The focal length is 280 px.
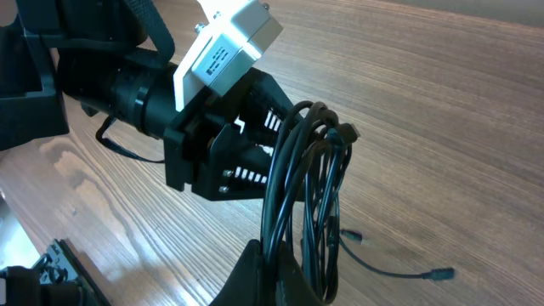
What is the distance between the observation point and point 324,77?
503 mm

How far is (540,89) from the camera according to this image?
14.91 inches

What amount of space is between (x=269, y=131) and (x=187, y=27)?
593 millimetres

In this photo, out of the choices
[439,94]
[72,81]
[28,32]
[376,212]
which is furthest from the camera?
[439,94]

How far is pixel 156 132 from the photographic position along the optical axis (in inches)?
7.77

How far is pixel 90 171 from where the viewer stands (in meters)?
0.618

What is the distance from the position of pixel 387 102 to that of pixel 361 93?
45mm

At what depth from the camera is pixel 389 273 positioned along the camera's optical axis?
356 mm

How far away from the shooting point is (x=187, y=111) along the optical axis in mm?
171

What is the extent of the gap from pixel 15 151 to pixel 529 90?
112.1 cm

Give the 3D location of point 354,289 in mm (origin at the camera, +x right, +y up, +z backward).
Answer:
(114, -182, -364)

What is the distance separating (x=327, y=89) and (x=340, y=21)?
0.157m

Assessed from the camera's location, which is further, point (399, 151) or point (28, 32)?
point (399, 151)

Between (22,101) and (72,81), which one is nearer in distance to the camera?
(22,101)

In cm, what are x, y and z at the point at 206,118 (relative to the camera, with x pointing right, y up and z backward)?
(-4.0, 2.1, -17.4)

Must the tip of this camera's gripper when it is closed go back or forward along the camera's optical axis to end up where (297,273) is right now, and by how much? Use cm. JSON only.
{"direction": "back", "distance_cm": 2.6}

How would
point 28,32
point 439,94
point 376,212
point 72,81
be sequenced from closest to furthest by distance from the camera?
point 28,32 → point 72,81 → point 376,212 → point 439,94

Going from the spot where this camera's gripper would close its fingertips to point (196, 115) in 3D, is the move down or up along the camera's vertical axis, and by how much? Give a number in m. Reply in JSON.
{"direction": "up", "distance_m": 0.058}

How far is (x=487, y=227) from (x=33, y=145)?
0.988 m

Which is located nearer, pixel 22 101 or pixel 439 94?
pixel 22 101

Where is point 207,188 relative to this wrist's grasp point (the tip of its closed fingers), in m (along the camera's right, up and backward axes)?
(-0.043, 0.010, -0.099)

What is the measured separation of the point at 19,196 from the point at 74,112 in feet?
0.793

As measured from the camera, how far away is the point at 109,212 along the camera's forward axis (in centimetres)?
55.6

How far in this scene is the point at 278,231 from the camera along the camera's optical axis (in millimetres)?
84

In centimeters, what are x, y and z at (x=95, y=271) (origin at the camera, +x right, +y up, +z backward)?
(-32.6, -22.4, -51.2)

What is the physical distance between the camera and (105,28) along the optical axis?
0.171 m

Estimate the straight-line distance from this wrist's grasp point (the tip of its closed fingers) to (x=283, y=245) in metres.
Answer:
0.012
